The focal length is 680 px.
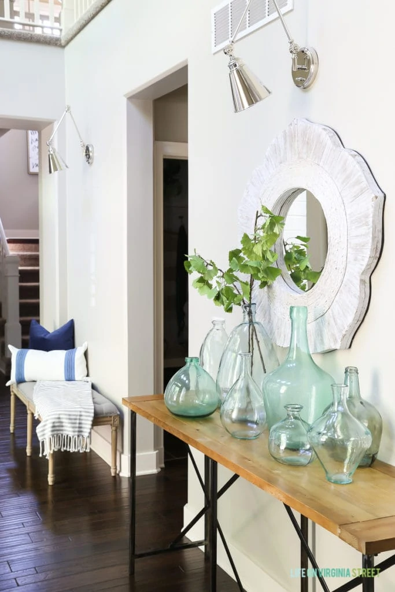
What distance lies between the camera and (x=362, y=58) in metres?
2.06

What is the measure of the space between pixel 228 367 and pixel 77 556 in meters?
1.29

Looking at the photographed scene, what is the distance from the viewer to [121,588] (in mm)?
2803

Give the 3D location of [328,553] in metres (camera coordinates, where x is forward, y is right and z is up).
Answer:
(2.26, 0.44, -0.86)

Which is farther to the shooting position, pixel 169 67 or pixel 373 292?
pixel 169 67

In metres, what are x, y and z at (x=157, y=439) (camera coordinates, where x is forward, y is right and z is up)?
(4.46, -0.27, -0.95)

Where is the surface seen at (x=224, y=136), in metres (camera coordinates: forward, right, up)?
(2.92, 0.12, 0.69)

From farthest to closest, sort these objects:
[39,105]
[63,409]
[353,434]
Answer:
[39,105]
[63,409]
[353,434]

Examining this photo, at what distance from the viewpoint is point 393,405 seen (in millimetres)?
1983

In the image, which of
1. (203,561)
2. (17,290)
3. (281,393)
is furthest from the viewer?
(17,290)

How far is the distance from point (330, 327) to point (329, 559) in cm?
78

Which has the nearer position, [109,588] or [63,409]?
[109,588]

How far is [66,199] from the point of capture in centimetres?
535

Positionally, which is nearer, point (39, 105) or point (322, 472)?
point (322, 472)

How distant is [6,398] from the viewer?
6.43 meters

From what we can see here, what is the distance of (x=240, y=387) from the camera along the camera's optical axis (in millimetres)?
2215

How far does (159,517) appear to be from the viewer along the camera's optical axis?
357 centimetres

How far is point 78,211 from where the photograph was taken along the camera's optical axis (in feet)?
16.6

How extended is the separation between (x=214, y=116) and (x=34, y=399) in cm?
227

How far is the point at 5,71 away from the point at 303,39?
11.1 ft

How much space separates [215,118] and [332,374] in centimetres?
134

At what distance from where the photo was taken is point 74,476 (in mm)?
4227

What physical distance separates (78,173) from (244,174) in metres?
2.52
